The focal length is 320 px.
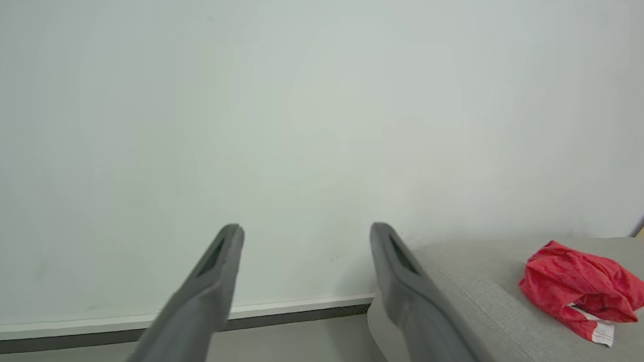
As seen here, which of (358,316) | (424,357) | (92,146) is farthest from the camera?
(358,316)

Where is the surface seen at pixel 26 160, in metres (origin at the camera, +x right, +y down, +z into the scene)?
(-0.414, -0.031, 0.403)

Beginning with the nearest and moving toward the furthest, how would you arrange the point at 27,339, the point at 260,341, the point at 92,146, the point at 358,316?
the point at 92,146, the point at 27,339, the point at 260,341, the point at 358,316

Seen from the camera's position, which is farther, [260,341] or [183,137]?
[260,341]

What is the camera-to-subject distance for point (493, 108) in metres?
0.723

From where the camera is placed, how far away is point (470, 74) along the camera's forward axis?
658 mm

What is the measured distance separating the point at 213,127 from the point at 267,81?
0.365 ft

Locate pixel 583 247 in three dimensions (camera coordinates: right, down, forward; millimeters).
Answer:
(612, 156, 751)

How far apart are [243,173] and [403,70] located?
1.124 feet

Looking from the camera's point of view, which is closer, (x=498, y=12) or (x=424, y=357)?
(x=424, y=357)

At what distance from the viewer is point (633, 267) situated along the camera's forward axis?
2.268 feet

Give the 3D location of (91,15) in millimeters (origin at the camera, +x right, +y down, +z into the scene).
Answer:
(-286, -206, 376)

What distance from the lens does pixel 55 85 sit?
386 mm

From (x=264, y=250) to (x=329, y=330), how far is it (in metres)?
0.318

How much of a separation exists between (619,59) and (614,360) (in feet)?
2.400

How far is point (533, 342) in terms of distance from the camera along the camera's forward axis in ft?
1.474

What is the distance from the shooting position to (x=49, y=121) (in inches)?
15.68

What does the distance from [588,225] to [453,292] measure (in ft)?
3.212

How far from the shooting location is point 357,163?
2.105 ft

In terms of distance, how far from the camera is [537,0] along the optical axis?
640 mm

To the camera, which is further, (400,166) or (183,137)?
(400,166)

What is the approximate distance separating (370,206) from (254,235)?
26.6 centimetres

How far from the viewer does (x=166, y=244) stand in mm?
546
